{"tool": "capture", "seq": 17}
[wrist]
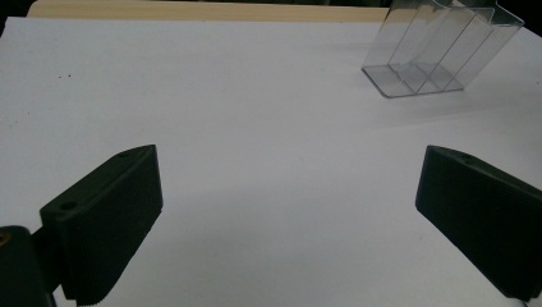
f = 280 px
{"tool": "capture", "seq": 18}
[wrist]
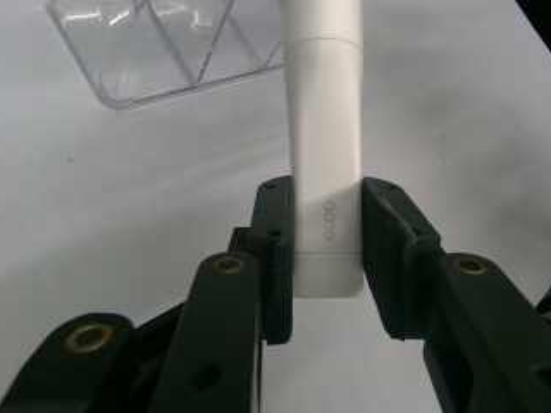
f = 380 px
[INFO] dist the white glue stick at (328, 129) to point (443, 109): 215 mm
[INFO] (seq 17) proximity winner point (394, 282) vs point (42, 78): point (394, 282)
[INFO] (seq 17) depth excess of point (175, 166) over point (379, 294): 34 mm
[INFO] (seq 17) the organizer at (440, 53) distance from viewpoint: 285 mm
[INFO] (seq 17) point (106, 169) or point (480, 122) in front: point (106, 169)
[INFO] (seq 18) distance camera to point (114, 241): 146 mm
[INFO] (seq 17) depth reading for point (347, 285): 177 mm
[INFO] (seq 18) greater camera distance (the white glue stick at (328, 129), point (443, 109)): point (443, 109)
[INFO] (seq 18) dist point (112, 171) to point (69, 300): 52 mm
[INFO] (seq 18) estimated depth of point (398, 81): 262 mm
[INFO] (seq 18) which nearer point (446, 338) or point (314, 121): point (446, 338)
